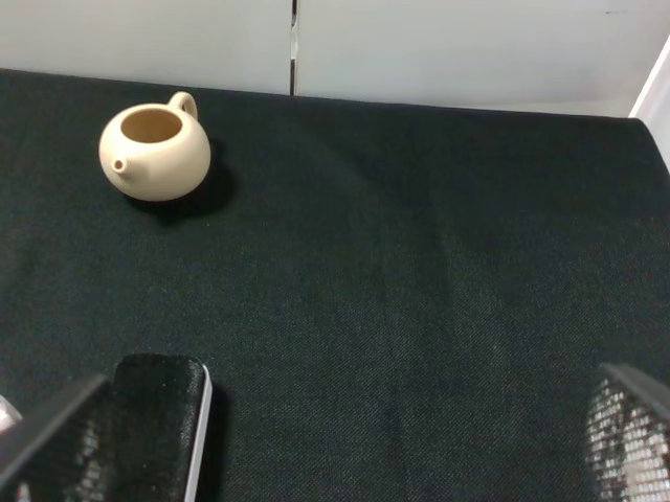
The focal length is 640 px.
**Tell me how far into the scene the cream teapot at pixel (155, 153) sits, measured from the camera.
A) 48.3 centimeters B) 23.7 centimeters**
A)

**What's the distance from my viewpoint to the spot at pixel (177, 368)?
A) 38.7 centimeters B) 186.0 centimeters C) 17.6 centimeters D) 84.8 centimeters**
A)

**How far back from the lens is the spot at pixel (327, 484)?
A) 38.2 centimeters B) 53.7 centimeters C) 75.4 centimeters D) 27.2 centimeters**
A)

**Estimate the camera's range to the board eraser at pixel (151, 423).
A) 36.5 centimeters B) 75.1 centimeters**
A)

**How much distance separates the camera from the spot at pixel (459, 424)?
A) 60.7 centimeters B) 41.6 centimeters**
B)

**Which one is closer up, the spot at pixel (635, 443) or the spot at pixel (408, 412)?
A) the spot at pixel (635, 443) B) the spot at pixel (408, 412)**
A)

**Would you say the spot at pixel (53, 39) lies more than 100 centimeters from where the camera is?
A) Yes B) No**
B)

**Under 30 centimeters from the camera, the spot at pixel (185, 214)?
A) No B) Yes**
A)

